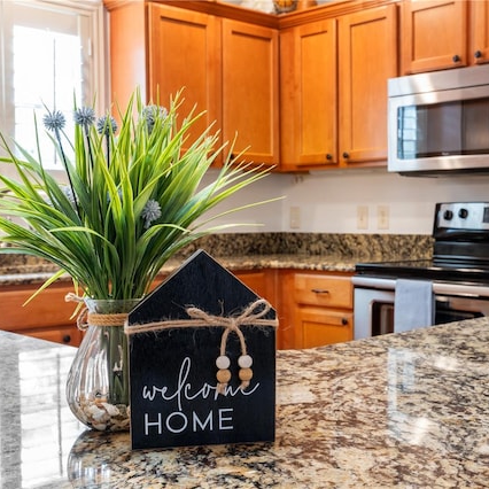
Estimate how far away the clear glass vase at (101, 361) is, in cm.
80.6
